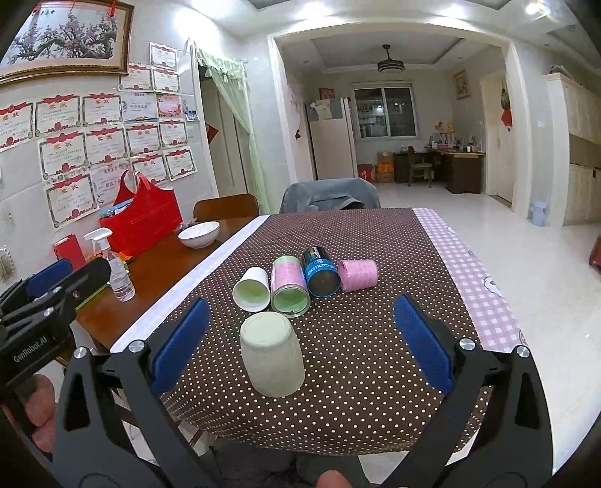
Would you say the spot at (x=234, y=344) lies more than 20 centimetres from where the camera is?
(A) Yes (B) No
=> (A)
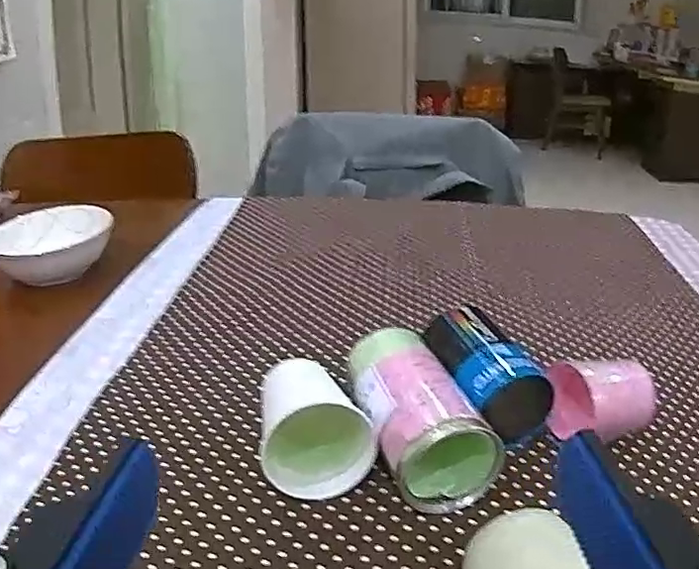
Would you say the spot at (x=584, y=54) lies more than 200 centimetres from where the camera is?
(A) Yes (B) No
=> (A)
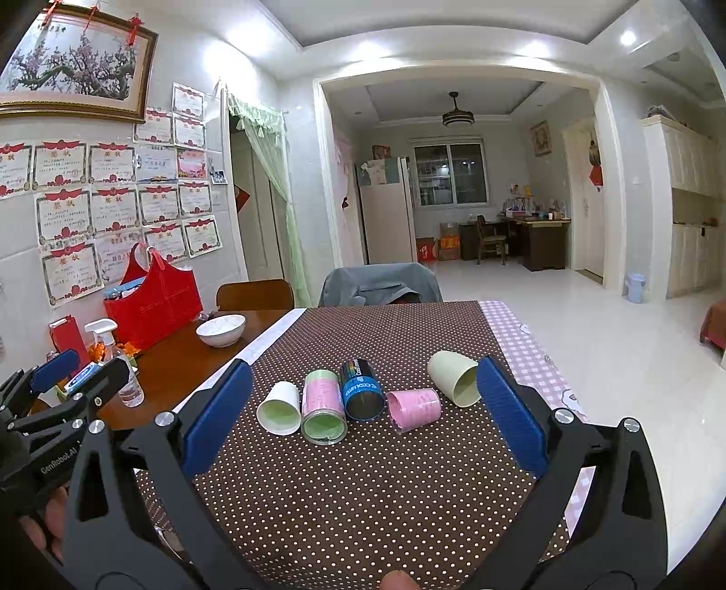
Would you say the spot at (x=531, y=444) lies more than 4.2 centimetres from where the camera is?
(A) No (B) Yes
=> (B)
